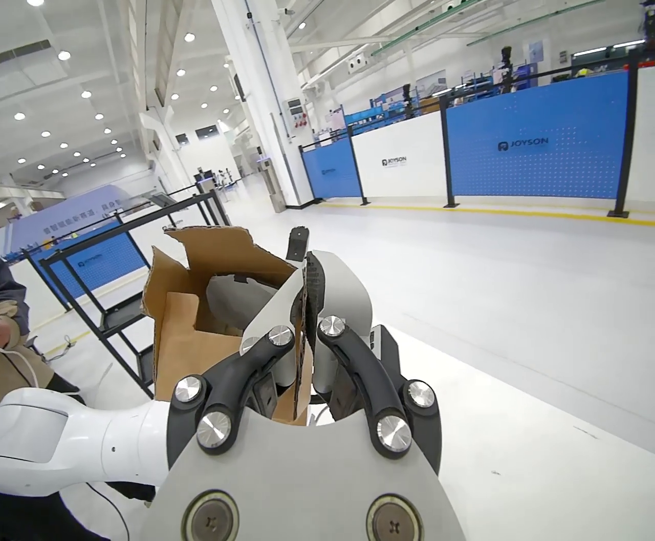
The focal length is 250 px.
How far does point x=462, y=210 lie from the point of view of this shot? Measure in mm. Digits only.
2700
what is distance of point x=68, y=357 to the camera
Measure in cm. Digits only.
243.0
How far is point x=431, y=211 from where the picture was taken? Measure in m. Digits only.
2.929
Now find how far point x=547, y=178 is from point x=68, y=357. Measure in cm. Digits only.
493.3
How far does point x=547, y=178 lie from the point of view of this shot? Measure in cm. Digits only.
209.1
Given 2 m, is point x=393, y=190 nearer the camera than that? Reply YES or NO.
NO
